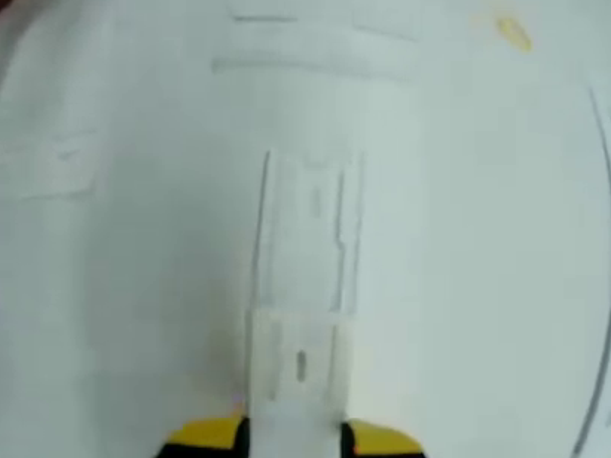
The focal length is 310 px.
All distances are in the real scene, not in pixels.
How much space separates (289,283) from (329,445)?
0.07 metres

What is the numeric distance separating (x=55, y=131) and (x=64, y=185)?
37 mm

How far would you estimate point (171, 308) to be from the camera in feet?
0.39

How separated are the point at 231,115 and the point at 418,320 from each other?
118 millimetres

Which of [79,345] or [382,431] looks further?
[79,345]

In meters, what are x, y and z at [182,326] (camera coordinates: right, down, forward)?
(-0.051, 0.039, 0.117)

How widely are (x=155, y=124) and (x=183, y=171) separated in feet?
0.10

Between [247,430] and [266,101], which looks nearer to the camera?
[247,430]

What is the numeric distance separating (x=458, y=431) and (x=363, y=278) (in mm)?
93

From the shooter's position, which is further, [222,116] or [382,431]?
[222,116]

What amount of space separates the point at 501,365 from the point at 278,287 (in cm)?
11.4

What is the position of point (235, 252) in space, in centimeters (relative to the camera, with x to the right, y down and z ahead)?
(-2.8, 0.9, 12.2)

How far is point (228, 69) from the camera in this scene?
0.13 meters

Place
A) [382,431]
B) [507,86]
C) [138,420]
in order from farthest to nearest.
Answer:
[507,86] > [138,420] > [382,431]

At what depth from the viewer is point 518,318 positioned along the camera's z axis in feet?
0.40

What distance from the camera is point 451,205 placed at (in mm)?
126

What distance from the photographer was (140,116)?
127 mm

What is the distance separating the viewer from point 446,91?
0.436 ft

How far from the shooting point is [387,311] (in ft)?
0.40

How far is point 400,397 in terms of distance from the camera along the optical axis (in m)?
0.12

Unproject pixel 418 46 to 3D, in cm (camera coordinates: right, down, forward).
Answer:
(5.9, -9.6, 13.6)

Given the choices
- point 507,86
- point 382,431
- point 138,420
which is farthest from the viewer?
point 507,86

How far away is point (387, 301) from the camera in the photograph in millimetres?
121
